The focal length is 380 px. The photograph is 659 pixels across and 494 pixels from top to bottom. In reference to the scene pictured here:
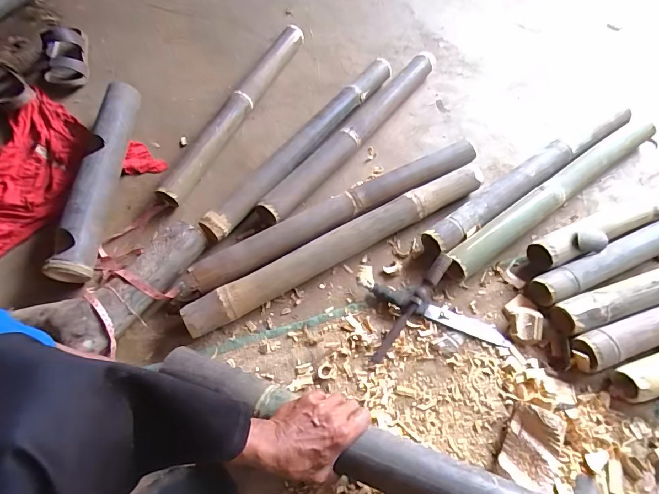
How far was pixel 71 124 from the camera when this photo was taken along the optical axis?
0.944 meters

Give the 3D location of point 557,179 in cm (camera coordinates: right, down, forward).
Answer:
(47.0, -13.9, 79.2)

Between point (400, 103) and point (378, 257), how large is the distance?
42.8 centimetres

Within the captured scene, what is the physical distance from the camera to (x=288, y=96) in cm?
104.8

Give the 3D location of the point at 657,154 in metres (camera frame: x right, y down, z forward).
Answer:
(0.741, -0.209, 0.868)

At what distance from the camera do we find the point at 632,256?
0.705m

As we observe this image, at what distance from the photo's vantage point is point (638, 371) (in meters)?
0.595

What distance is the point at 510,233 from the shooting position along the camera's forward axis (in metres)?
0.741

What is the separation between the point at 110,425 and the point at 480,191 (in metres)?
0.756

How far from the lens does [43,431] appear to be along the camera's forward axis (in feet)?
0.627

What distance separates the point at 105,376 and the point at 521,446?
577mm

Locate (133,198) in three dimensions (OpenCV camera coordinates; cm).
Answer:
(-42.1, -10.4, 82.1)

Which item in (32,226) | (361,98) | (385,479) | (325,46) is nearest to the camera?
(385,479)

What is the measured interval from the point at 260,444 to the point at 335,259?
355 millimetres

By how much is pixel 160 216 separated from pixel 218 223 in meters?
0.172

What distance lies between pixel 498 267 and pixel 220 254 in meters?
0.531

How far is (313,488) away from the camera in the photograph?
21.99 inches

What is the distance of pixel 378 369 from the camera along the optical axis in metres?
0.650

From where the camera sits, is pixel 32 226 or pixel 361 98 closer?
pixel 32 226

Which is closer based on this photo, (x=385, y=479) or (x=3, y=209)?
(x=385, y=479)

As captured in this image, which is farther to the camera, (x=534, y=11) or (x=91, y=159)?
(x=534, y=11)

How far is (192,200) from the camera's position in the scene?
2.847ft

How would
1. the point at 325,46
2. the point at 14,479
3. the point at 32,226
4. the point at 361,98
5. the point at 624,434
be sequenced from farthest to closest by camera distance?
the point at 325,46
the point at 361,98
the point at 32,226
the point at 624,434
the point at 14,479
